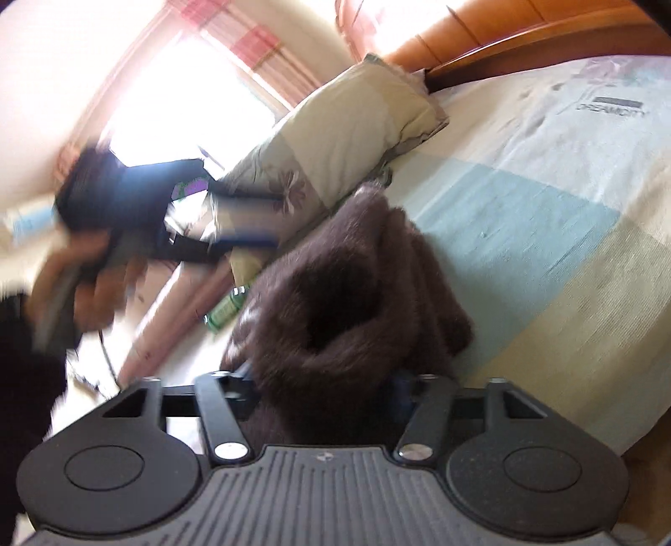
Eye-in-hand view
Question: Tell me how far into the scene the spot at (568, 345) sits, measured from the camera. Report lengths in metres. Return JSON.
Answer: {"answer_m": 0.129}

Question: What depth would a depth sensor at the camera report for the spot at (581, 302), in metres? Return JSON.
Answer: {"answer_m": 0.135}

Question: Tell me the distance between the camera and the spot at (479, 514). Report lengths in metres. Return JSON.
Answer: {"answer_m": 0.038}

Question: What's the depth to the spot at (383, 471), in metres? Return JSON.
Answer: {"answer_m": 0.053}

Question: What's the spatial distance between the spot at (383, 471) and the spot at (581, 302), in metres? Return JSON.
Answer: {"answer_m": 0.162}

